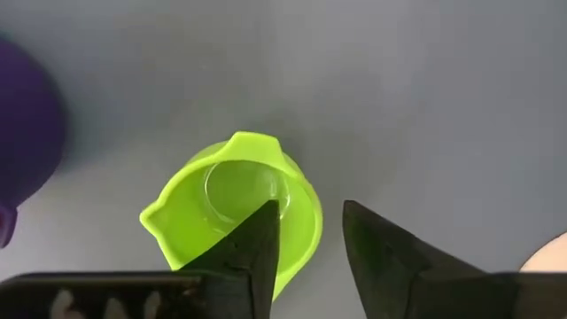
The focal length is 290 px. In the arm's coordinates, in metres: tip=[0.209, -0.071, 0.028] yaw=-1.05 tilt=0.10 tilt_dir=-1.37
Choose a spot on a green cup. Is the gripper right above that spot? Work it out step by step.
Green cup: pixel (241, 173)
Going straight down, the gripper lands at: (311, 207)
Error right in the image ~ -0.029 m
Error up in the image ~ 0.004 m
Image right, in the arm's axes = (cos(yaw), sin(yaw)) = (cos(-1.05), sin(-1.05)) = (0.498, -0.867)
Image up, in the arm's axes = (-sin(yaw), cos(yaw)) = (0.867, 0.498)
Move = error right * image right + error up * image up = -0.029 * (0.498, -0.867) + 0.004 * (0.867, 0.498) = (-0.011, 0.027) m
Goal = tip + move = (0.209, -0.071) + (-0.011, 0.027) = (0.198, -0.044) m
Length of the move = sqrt((-0.011)**2 + 0.027**2) = 0.029 m
Lined up (within 0.02 m)? 0.029 >= 0.02, so no
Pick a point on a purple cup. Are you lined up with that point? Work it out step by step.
Purple cup: pixel (32, 118)
Going straight down, the gripper lands at: (311, 207)
Error right in the image ~ -0.101 m
Error up in the image ~ 0.036 m
Image right, in the arm's axes = (cos(yaw), sin(yaw)) = (cos(-1.05), sin(-1.05)) = (0.498, -0.867)
Image up, in the arm's axes = (-sin(yaw), cos(yaw)) = (0.867, 0.498)
Move = error right * image right + error up * image up = -0.101 * (0.498, -0.867) + 0.036 * (0.867, 0.498) = (-0.019, 0.105) m
Goal = tip + move = (0.209, -0.071) + (-0.019, 0.105) = (0.190, 0.034) m
Length of the move = sqrt((-0.019)**2 + 0.105**2) = 0.107 m
Lined up (within 0.02 m)? 0.107 >= 0.02, so no
